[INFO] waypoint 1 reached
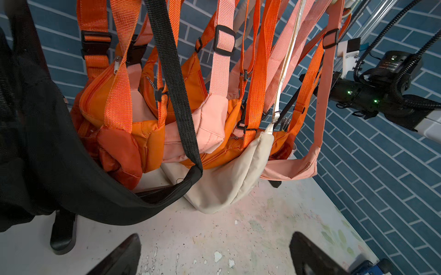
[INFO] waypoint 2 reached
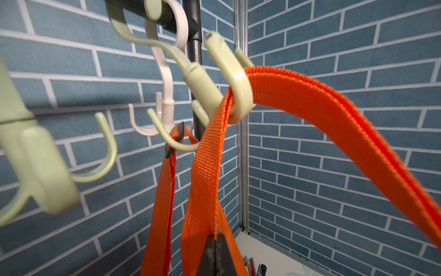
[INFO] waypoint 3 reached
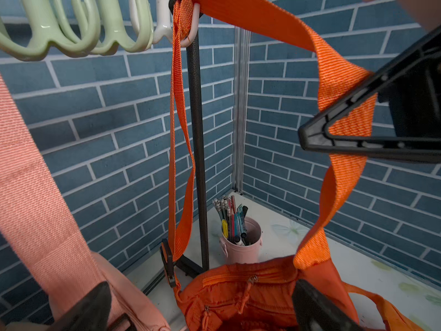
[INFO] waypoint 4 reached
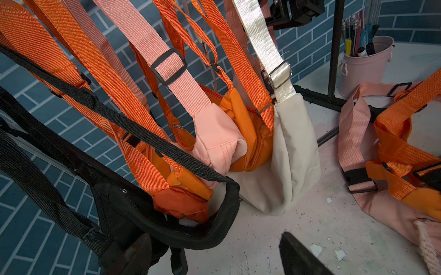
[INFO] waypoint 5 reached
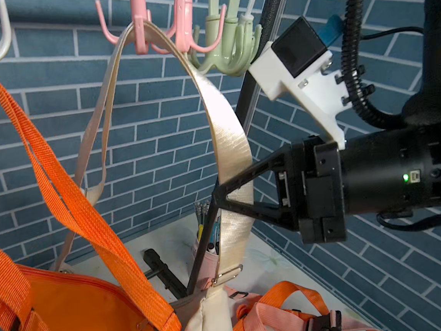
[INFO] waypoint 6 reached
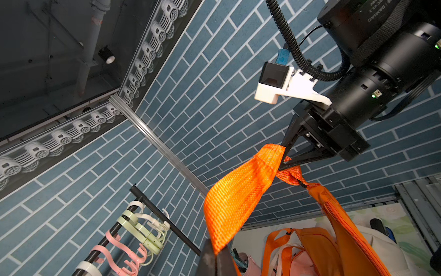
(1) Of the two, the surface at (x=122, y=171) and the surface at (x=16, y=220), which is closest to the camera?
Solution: The surface at (x=16, y=220)
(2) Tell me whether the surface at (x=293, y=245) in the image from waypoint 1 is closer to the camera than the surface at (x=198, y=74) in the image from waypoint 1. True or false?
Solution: True
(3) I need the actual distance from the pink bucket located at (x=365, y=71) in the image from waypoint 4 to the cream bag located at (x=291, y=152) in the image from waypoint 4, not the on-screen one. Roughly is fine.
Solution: 0.35 m
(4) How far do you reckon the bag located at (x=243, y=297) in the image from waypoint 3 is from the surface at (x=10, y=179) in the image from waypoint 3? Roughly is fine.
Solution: 0.27 m
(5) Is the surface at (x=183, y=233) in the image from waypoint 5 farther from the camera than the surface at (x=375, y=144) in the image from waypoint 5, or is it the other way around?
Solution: The surface at (x=183, y=233) in the image from waypoint 5
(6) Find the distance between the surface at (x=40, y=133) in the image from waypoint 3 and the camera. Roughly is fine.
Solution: 0.27 m
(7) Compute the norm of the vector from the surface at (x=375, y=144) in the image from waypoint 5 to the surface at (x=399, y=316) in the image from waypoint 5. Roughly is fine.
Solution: 0.65 m
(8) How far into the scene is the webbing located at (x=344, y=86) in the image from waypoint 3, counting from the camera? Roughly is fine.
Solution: 0.12 m
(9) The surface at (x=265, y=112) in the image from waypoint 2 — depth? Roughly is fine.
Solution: 0.52 m
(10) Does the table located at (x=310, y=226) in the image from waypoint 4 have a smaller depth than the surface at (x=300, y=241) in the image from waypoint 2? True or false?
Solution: True
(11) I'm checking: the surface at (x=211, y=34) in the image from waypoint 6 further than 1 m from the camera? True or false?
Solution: False
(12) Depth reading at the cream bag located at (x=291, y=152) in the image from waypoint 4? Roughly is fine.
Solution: 0.25 m
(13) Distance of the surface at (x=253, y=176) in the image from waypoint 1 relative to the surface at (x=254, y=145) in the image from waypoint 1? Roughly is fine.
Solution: 0.06 m
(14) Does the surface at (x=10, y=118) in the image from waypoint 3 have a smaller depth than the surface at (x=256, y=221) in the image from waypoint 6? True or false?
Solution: True
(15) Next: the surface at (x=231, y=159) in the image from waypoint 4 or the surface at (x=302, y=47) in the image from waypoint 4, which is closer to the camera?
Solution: The surface at (x=231, y=159) in the image from waypoint 4
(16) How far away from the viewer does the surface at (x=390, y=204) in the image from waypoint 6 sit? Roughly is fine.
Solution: 0.59 m
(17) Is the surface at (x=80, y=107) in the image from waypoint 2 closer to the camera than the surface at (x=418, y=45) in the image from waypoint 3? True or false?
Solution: False
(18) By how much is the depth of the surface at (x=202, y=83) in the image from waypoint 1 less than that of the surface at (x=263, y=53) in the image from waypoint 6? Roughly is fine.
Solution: 0.14 m
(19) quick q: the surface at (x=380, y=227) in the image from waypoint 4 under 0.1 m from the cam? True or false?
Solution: False
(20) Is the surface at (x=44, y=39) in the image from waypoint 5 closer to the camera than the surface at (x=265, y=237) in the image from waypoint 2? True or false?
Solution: True
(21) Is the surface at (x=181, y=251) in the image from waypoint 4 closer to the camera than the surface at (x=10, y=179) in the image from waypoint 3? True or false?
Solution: False
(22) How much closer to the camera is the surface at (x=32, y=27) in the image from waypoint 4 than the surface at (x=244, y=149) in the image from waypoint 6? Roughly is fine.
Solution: 0.55 m
